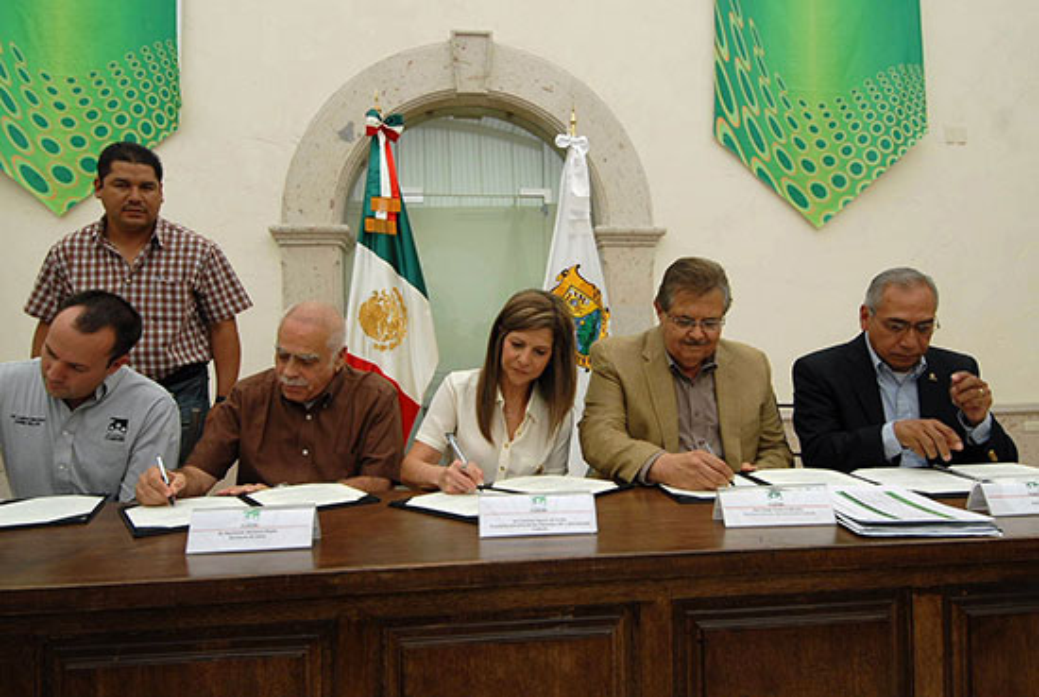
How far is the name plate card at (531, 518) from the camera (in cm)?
122.1
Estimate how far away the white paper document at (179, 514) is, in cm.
138.2
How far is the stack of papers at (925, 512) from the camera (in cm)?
122.5
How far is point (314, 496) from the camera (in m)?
1.56
